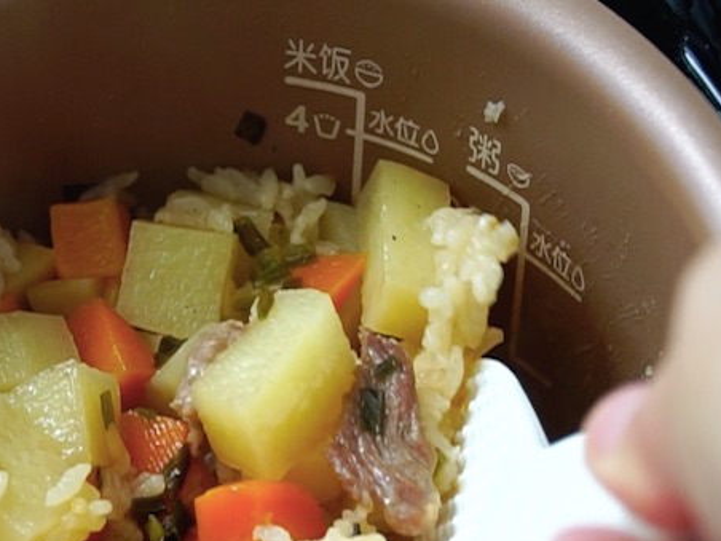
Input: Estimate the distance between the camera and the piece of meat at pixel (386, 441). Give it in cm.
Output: 38.4
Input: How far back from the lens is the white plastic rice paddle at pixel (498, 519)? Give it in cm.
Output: 35.4
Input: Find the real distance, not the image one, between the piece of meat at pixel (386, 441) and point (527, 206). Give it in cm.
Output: 5.6
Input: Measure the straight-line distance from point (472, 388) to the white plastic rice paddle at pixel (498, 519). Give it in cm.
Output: 4.7
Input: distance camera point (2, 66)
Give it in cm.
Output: 40.1
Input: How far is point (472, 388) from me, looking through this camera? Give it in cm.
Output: 39.5
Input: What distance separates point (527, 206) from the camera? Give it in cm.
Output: 40.5
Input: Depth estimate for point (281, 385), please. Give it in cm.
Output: 38.3
